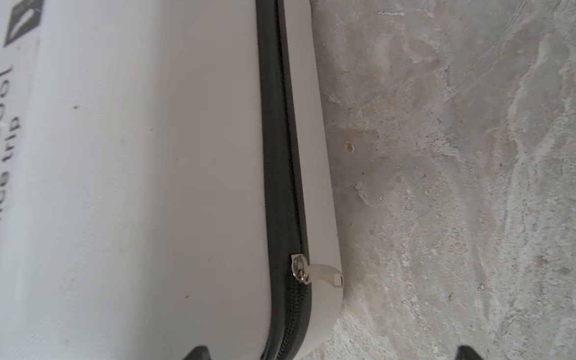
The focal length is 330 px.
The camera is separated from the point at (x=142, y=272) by 0.12 metres.
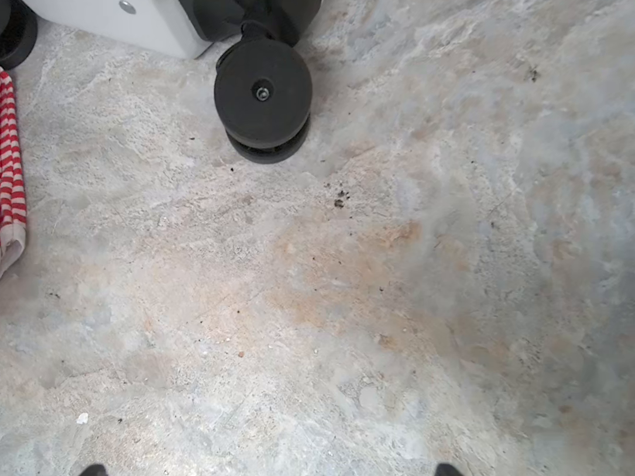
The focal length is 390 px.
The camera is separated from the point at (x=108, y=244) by 0.27 metres.
